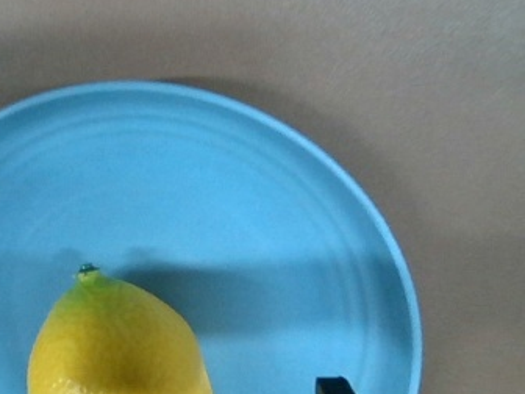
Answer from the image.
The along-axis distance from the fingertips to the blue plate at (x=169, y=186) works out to 6.4 cm.
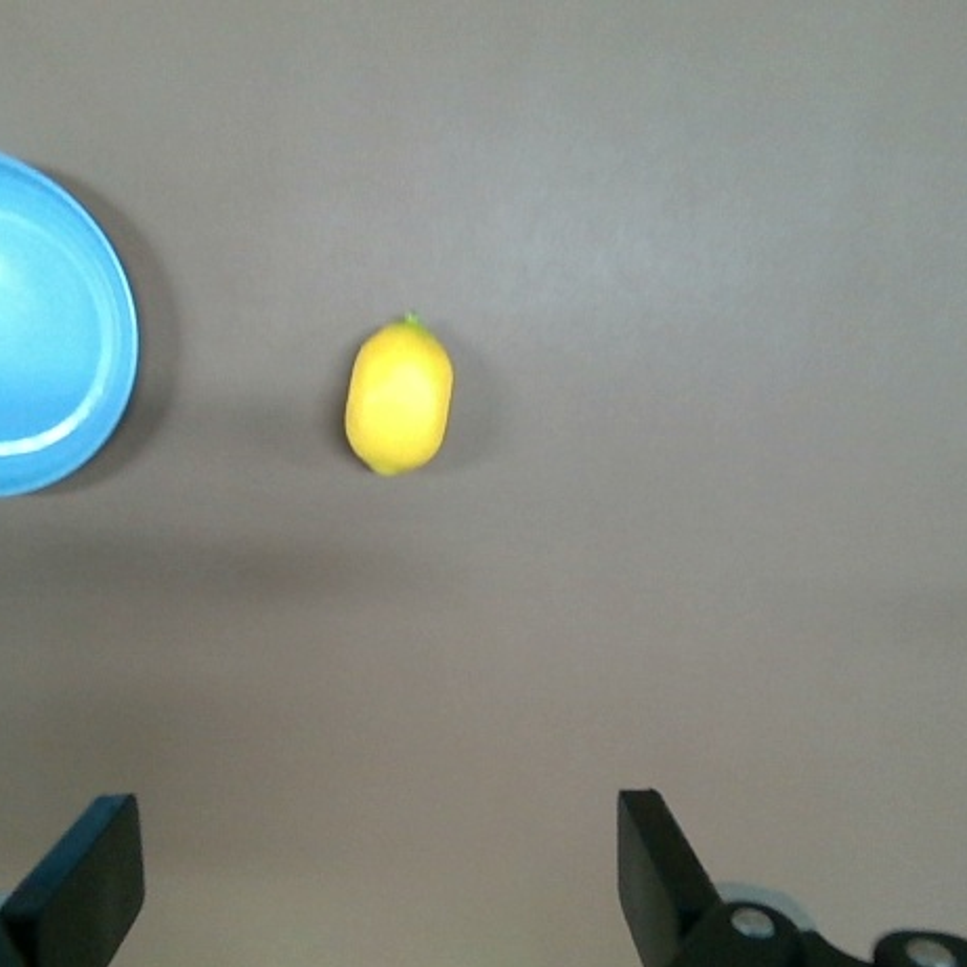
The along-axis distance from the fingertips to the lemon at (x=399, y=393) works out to 29.3 cm.
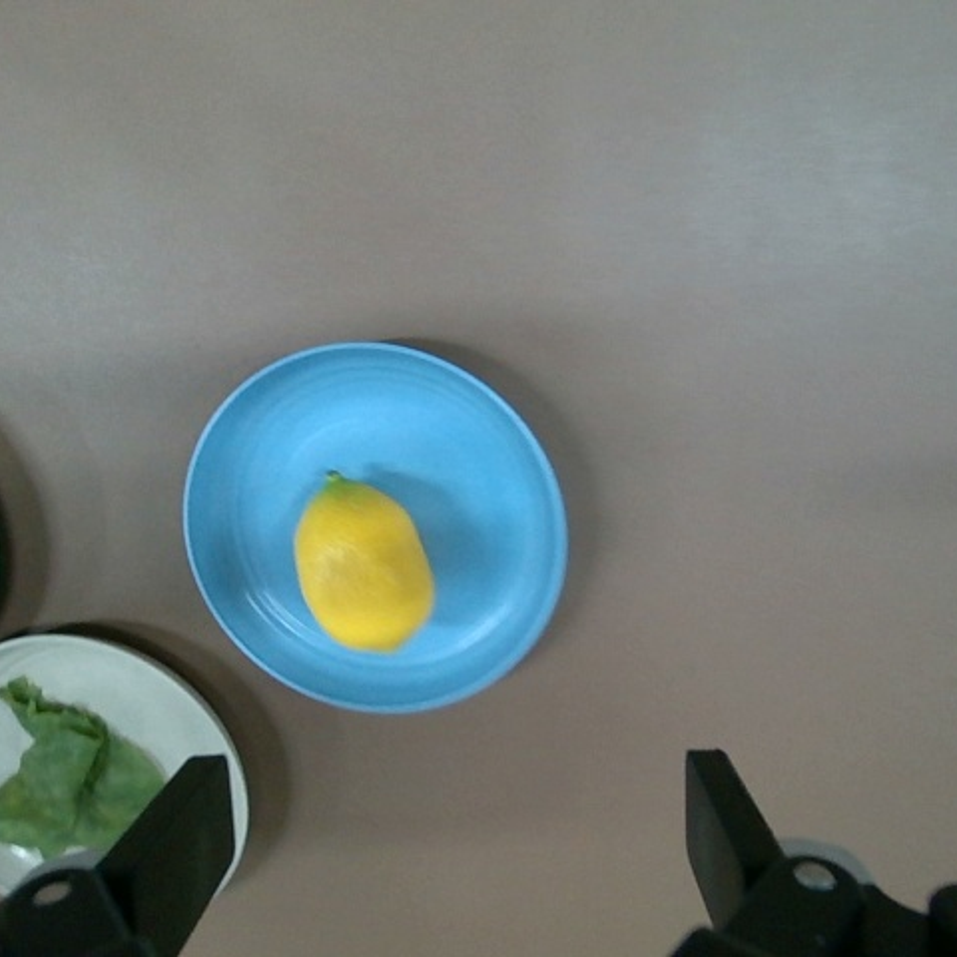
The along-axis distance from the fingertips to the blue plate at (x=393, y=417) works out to 24.5 cm.
